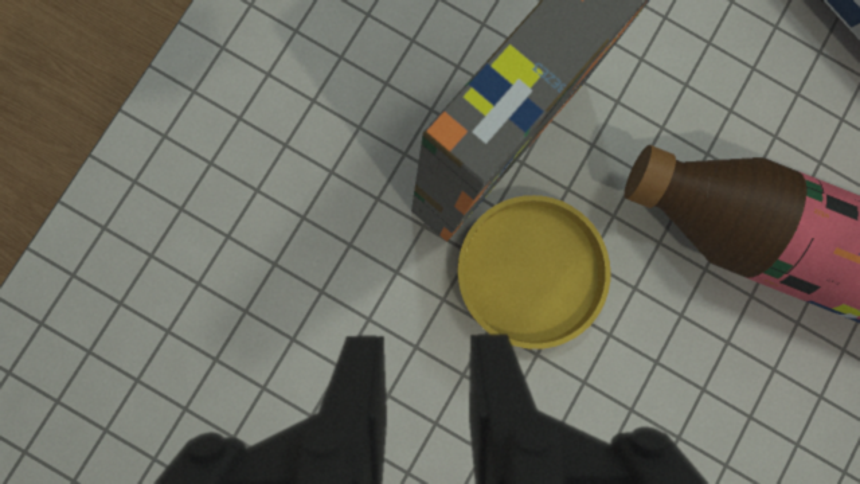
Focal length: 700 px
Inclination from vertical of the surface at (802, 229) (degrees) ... 78
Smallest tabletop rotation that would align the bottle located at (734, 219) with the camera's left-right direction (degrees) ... 22
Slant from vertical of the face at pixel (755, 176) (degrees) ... 54
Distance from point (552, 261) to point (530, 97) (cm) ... 16.7
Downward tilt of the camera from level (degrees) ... 83
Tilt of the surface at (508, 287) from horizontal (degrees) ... 0
